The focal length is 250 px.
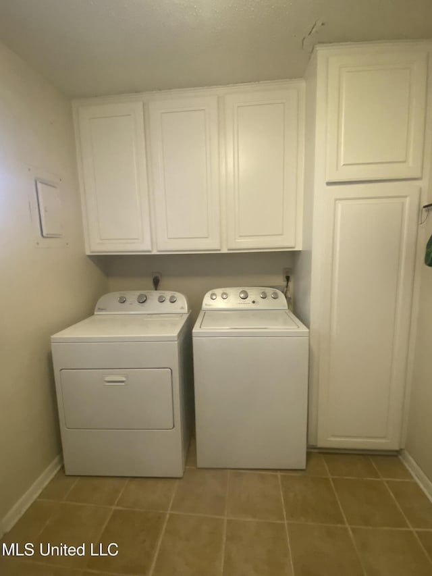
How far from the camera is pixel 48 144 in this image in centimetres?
149

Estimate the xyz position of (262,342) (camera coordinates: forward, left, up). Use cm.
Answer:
(136, -25, -29)

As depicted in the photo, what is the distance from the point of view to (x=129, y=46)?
1.27 meters

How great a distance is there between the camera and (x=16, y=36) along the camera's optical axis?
3.89ft

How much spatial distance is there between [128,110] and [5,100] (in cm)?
66

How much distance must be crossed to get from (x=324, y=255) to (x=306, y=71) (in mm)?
1078

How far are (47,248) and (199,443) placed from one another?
142 cm

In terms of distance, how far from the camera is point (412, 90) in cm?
128

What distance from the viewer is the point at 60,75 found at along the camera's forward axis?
4.79 feet

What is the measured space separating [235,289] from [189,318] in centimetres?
40

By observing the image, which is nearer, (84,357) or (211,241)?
(84,357)

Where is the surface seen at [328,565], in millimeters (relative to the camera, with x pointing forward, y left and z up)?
(1030, -454, -1122)

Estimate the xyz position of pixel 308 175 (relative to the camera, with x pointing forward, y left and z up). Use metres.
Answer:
(1.53, -0.55, 0.67)

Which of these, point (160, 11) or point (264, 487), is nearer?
point (160, 11)

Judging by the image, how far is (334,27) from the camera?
1.19 metres

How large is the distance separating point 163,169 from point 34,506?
203 centimetres

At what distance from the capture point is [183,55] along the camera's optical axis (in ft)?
4.37

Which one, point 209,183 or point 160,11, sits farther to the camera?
point 209,183

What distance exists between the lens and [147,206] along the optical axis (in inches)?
68.1

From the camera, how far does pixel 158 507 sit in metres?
1.28

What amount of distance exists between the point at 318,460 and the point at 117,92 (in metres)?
2.63
